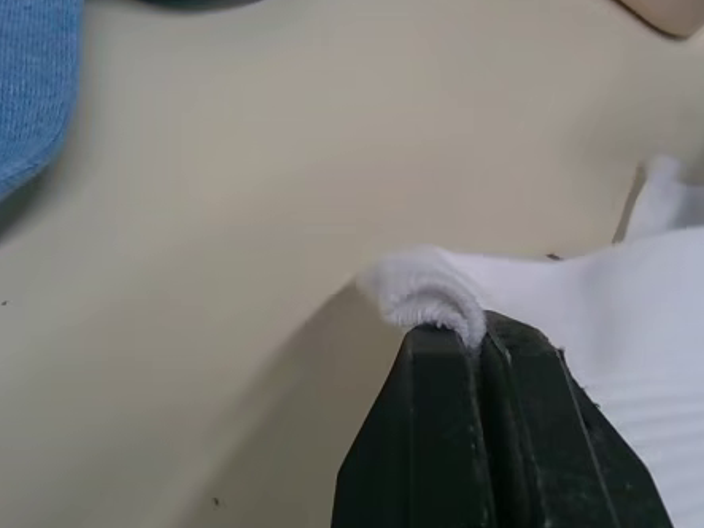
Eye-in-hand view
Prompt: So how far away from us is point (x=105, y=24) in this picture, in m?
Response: 0.194 m

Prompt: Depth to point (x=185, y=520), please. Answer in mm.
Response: 123 mm

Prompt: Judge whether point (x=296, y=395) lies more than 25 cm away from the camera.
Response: no

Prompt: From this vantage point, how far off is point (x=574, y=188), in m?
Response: 0.228 m

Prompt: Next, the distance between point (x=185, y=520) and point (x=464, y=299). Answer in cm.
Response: 7.4 cm

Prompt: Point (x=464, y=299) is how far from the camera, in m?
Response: 0.088 m

